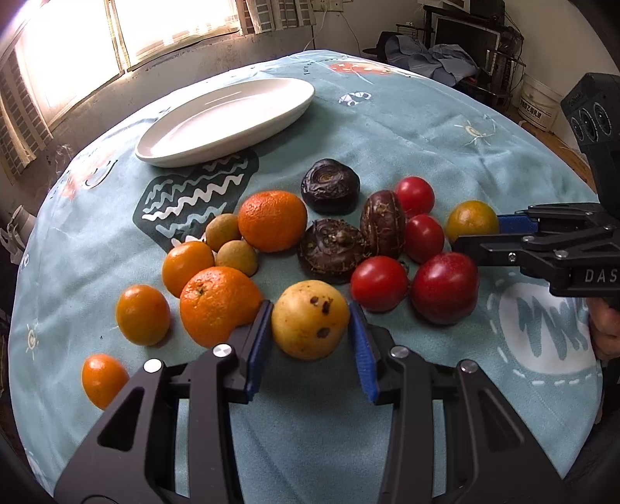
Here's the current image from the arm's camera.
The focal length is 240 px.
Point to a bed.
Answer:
Not visible.
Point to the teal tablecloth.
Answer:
[407, 128]
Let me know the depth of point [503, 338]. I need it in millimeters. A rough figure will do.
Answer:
99
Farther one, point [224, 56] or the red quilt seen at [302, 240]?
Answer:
Not visible.
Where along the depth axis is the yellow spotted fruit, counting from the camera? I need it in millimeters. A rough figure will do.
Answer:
97
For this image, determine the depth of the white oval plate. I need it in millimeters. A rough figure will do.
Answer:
289
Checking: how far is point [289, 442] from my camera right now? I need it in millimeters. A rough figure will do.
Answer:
90
